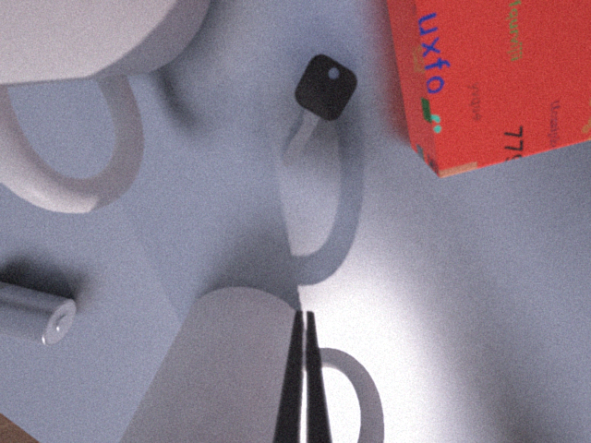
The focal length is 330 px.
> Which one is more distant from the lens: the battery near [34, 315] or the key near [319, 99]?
the battery
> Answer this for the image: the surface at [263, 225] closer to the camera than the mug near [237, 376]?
no
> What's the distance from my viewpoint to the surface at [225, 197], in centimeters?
15.6 cm
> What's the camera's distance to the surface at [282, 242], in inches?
6.5 in
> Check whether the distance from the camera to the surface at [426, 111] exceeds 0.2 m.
no
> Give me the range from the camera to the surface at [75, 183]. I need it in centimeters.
8.8 cm
